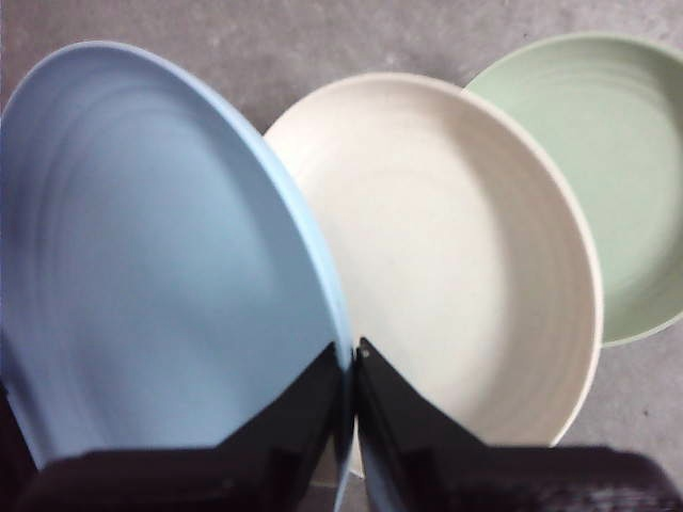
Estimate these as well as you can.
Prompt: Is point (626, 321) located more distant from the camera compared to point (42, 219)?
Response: yes

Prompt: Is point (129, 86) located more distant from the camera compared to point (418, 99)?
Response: no

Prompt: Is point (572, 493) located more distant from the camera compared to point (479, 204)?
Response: no

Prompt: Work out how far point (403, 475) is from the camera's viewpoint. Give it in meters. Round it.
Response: ~0.07 metres

